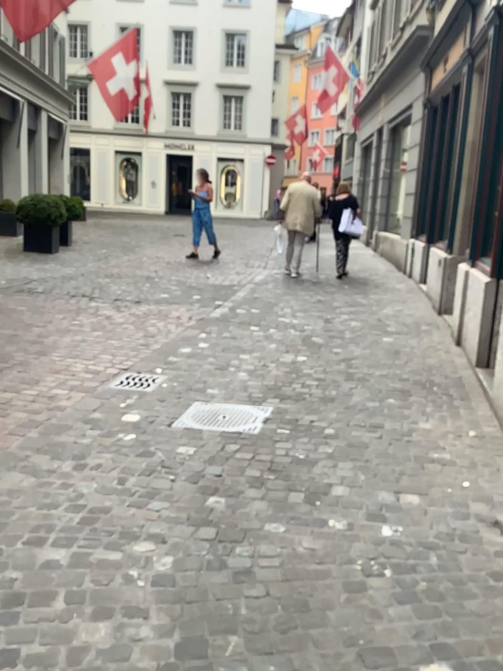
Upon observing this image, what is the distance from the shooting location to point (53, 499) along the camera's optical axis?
310 centimetres

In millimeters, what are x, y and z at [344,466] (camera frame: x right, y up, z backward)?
(474, -665, -3597)

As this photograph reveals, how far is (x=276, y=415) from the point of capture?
4366 millimetres

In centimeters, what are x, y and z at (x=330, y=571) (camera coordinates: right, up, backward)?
(29, -86, -258)

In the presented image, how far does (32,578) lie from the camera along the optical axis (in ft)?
8.19

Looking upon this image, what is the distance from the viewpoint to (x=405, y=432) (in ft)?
13.5

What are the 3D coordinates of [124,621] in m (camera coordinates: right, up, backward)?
(-0.40, -0.90, -2.24)

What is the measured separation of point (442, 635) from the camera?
86.6 inches

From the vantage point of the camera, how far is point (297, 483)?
133 inches

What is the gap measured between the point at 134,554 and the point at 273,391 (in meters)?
2.32

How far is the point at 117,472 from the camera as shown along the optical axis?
3402mm

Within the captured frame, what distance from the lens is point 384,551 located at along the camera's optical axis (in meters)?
2.74

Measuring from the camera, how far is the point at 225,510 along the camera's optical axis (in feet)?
10.0
